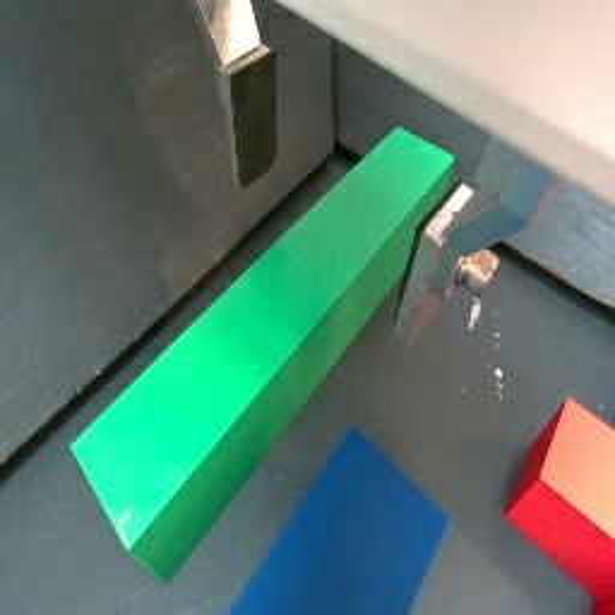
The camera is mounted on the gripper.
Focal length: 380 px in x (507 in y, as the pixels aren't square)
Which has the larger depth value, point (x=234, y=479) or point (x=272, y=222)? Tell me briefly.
Point (x=272, y=222) is the farther one.

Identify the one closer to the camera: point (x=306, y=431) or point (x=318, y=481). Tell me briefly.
I'd say point (x=318, y=481).

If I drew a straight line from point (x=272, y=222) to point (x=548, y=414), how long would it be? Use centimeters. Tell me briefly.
Around 16.4 cm.

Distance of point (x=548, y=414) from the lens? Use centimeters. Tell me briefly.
It's 16.7 cm away.

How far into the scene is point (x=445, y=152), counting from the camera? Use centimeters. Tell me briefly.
Roughly 22.6 cm from the viewpoint.

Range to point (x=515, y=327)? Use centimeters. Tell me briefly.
It's about 19.1 cm away.

